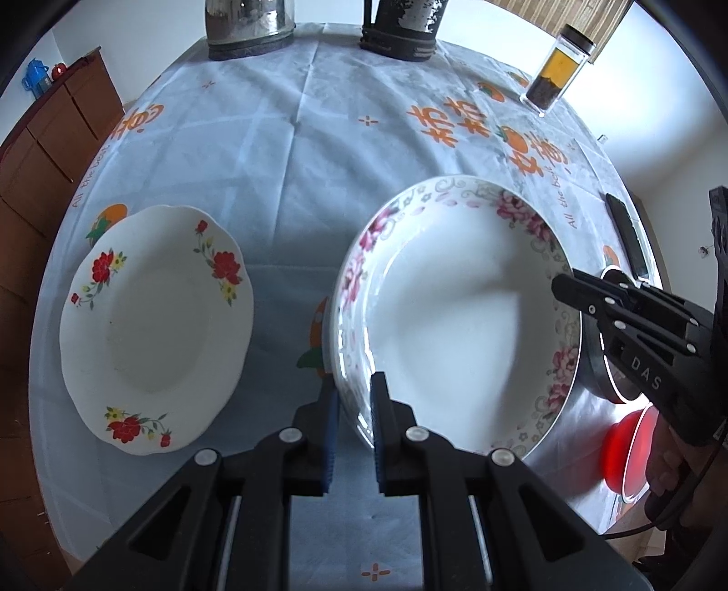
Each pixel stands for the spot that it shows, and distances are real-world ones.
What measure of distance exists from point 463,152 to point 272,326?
0.268 metres

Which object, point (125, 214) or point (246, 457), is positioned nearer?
point (246, 457)

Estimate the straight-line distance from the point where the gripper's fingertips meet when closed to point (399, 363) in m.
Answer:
0.036

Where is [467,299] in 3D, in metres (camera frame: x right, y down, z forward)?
(0.071, -0.007, 0.167)

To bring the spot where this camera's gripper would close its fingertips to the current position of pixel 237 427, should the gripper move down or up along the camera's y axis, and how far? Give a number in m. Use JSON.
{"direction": "down", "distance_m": 0.042}

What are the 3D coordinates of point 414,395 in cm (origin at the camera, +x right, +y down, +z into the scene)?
(3.4, 5.0, 15.5)

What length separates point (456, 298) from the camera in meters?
0.166

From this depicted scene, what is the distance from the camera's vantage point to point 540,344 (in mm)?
165

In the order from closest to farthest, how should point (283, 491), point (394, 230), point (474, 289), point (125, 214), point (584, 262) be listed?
1. point (283, 491)
2. point (394, 230)
3. point (474, 289)
4. point (125, 214)
5. point (584, 262)

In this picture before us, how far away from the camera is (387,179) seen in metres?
0.228

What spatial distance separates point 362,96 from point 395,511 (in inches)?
16.39

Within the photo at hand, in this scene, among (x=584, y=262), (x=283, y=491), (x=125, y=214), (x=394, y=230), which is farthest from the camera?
(x=584, y=262)

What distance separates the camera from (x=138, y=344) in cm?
16.2

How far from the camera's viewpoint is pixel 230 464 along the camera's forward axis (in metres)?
0.066

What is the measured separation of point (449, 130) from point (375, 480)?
1.176ft

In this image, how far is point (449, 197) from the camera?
0.147m

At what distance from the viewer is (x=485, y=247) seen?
16.4 centimetres

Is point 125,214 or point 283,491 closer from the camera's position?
point 283,491

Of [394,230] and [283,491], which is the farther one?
[394,230]

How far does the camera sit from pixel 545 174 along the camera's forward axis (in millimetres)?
276

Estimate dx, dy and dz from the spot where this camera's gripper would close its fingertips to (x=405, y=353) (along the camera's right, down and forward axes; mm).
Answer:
(29, -10, 27)

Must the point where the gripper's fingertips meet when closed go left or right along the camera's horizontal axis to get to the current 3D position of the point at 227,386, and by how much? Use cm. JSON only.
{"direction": "left", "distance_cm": 7.2}

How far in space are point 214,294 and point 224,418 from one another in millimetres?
83

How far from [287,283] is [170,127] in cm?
27.0

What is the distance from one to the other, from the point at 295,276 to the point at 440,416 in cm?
13.5

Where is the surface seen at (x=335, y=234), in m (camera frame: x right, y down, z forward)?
(-0.016, -0.058, 0.207)

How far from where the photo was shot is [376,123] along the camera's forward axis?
25.1 cm
